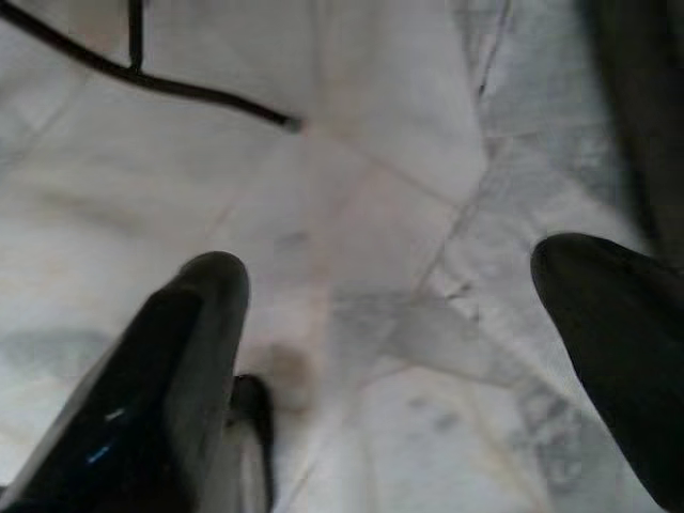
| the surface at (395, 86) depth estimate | 74.5 cm |
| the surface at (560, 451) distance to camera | 61.8 cm |
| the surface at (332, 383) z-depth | 62.2 cm |
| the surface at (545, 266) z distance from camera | 9.5 cm |
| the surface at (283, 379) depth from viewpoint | 62.1 cm |
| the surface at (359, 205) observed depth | 67.0 cm |
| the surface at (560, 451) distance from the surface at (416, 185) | 44.3 cm |
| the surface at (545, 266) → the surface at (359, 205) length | 58.1 cm |
